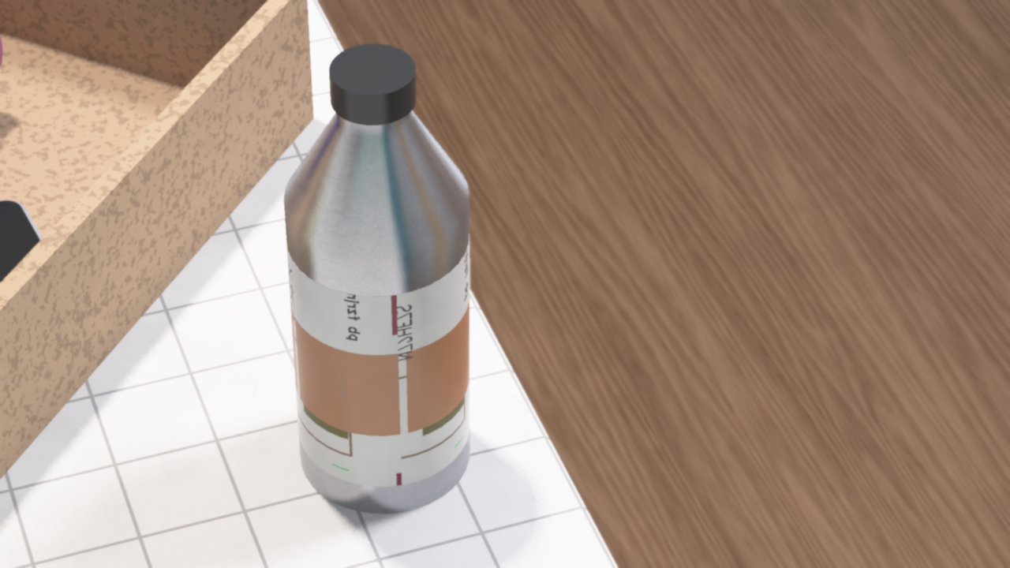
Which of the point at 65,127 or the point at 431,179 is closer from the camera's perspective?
the point at 431,179

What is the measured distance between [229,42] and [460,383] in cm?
21.1

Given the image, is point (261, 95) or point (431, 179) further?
point (261, 95)

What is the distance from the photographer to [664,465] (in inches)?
86.86

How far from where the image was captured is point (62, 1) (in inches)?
45.94

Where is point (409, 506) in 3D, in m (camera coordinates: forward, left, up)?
(0.967, 0.036, -0.085)

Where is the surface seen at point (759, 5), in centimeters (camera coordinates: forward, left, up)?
(273.6, -27.6, 30.2)

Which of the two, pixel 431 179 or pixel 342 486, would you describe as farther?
pixel 342 486

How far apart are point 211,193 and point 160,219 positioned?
0.138 ft

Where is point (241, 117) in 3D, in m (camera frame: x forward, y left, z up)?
(1.084, 0.113, 0.072)

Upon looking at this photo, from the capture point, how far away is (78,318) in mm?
1000

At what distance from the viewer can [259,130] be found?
1.10 meters

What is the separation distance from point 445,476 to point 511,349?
135.0 centimetres

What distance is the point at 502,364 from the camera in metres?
1.03

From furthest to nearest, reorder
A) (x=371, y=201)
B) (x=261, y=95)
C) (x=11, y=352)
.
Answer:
(x=261, y=95) → (x=11, y=352) → (x=371, y=201)

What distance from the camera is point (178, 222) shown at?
105.7 cm

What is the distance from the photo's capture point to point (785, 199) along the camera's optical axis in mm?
2484

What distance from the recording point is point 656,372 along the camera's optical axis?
229.5 centimetres

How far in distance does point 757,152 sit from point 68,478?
5.349 feet

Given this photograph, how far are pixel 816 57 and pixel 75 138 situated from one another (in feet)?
5.33

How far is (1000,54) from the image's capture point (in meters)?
2.67

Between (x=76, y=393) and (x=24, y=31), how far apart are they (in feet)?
0.80

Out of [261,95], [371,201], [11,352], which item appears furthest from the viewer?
[261,95]
